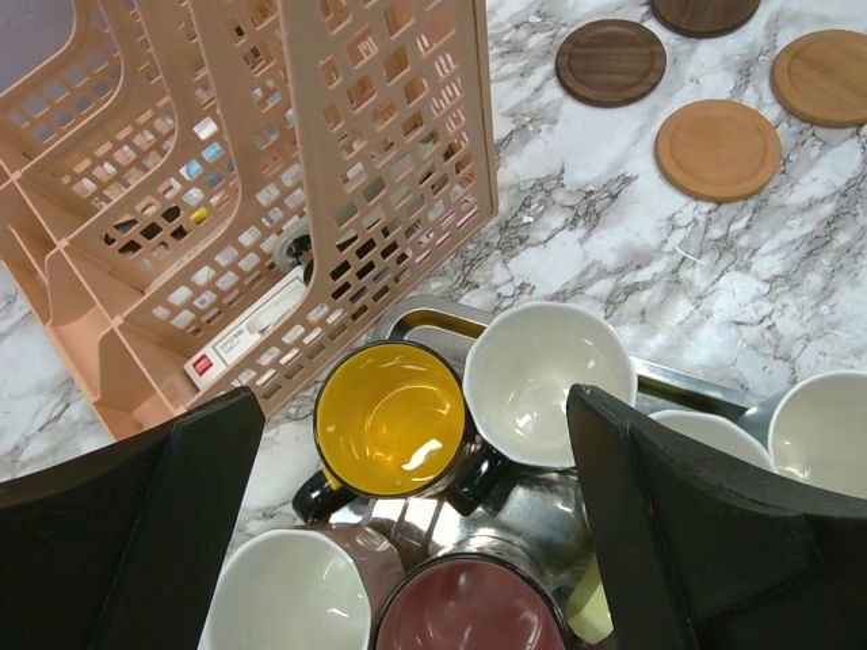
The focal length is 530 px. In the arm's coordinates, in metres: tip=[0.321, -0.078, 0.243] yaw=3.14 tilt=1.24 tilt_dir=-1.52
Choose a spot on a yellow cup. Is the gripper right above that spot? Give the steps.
Yellow cup: pixel (393, 427)
Going straight down, the gripper lands at: (464, 462)
Offset right in the image ≈ -0.055 m
Offset up in the image ≈ 0.034 m
Image right, in the arm's axes = (cos(yaw), sin(yaw)) = (cos(3.14), sin(3.14)) = (-1.000, 0.002)
Image up, in the arm's axes = (-sin(yaw), cos(yaw)) = (-0.002, -1.000)
Move = offset right × image right + offset up × image up = -0.055 × (-1.000, 0.002) + 0.034 × (-0.002, -1.000) = (0.055, -0.034) m
New position = tip + move = (0.321, -0.078) + (0.055, -0.034) = (0.376, -0.112) m
Distance to move = √(0.055² + (-0.034)²) = 0.065 m
Lined up (within 0.02 m)? 0.065 ≥ 0.02, so no
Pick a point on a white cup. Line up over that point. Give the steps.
White cup: pixel (714, 432)
Going straight down, the gripper lands at: (464, 462)
Offset right in the image ≈ 0.119 m
Offset up in the image ≈ 0.007 m
Image right, in the arm's axes = (cos(yaw), sin(yaw)) = (cos(3.14), sin(3.14)) = (-1.000, 0.002)
Image up, in the arm's axes = (-sin(yaw), cos(yaw)) = (-0.002, -1.000)
Move = offset right × image right + offset up × image up = 0.119 × (-1.000, 0.002) + 0.007 × (-0.002, -1.000) = (-0.119, -0.007) m
New position = tip + move = (0.321, -0.078) + (-0.119, -0.007) = (0.202, -0.085) m
Distance to move = √((-0.119)² + (-0.007)²) = 0.119 m
Lined up already (within 0.02 m)? 0.119 ≥ 0.02, so no
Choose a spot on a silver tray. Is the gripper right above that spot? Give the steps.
Silver tray: pixel (534, 507)
Going straight down, the gripper lands at: (464, 462)
Offset right in the image ≈ 0.037 m
Offset up in the image ≈ -0.019 m
Image right, in the arm's axes = (cos(yaw), sin(yaw)) = (cos(3.14), sin(3.14)) = (-1.000, 0.002)
Image up, in the arm's axes = (-sin(yaw), cos(yaw)) = (-0.002, -1.000)
Move = offset right × image right + offset up × image up = 0.037 × (-1.000, 0.002) + (-0.019) × (-0.002, -1.000) = (-0.037, 0.019) m
New position = tip + move = (0.321, -0.078) + (-0.037, 0.019) = (0.284, -0.059) m
Distance to move = √((-0.037)² + 0.019²) = 0.042 m
Lined up (within 0.02 m)? 0.042 ≥ 0.02, so no
